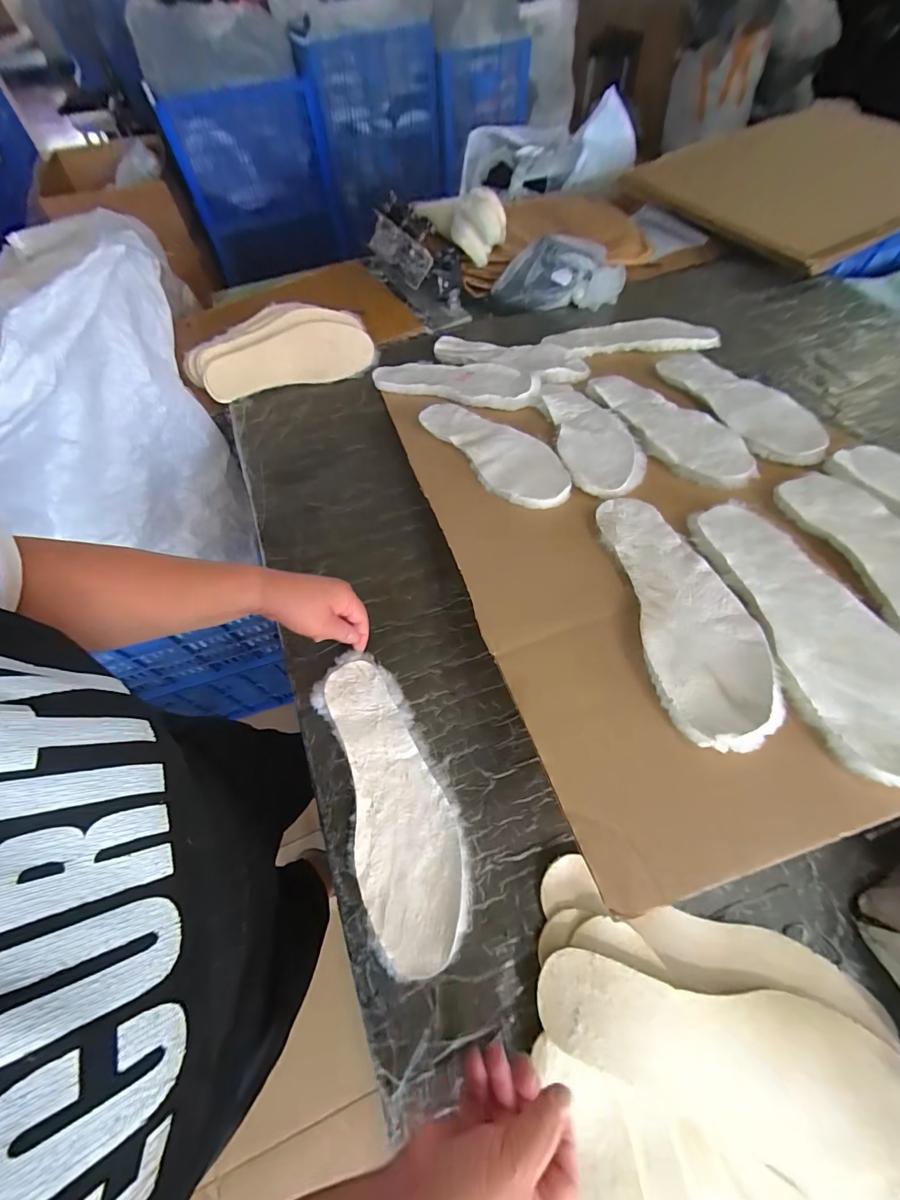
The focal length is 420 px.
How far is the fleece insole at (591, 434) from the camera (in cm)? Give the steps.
Edges: (563, 384), (623, 495)
Physical size: about 17.4 cm
Apparent size = sqrt((623 - 563)^2 + (495 - 384)^2) = 126 px
Depth = focal length * physical size / apparent size = 420 * 17.4 / 126 = 58.0 cm
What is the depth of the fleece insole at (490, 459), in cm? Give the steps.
Edges: (419, 416), (570, 495)
Physical size: about 23.4 cm
Apparent size = sqrt((570 - 419)^2 + (495 - 416)^2) = 170 px
Depth = focal length * physical size / apparent size = 420 * 23.4 / 170 = 57.8 cm
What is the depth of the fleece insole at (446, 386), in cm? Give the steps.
Edges: (372, 374), (539, 390)
Physical size: about 27.5 cm
Apparent size = sqrt((539 - 372)^2 + (390 - 374)^2) = 168 px
Depth = focal length * physical size / apparent size = 420 * 27.5 / 168 = 68.8 cm
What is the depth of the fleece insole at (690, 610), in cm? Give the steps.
Edges: (648, 504), (737, 752)
Physical size: about 24.8 cm
Apparent size = sqrt((737 - 648)^2 + (752 - 504)^2) = 263 px
Depth = focal length * physical size / apparent size = 420 * 24.8 / 263 = 39.6 cm
